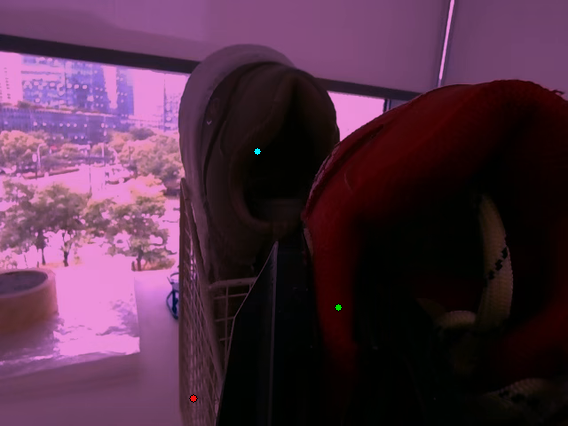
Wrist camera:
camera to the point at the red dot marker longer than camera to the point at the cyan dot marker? Yes.
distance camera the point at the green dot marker 59 millimetres.
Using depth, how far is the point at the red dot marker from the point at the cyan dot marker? 199 millimetres.
